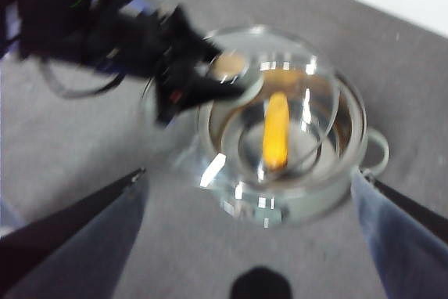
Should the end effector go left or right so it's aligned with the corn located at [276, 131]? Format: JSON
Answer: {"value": "right"}
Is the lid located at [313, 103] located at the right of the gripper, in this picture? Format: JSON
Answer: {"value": true}
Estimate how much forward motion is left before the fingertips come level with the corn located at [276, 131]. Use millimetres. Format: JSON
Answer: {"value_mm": 378}
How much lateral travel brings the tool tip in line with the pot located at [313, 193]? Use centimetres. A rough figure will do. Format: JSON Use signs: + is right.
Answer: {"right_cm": 7}
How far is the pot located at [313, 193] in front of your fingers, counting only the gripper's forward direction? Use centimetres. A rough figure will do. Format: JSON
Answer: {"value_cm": 26}
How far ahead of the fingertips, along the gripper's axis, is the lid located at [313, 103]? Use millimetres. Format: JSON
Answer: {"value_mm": 418}
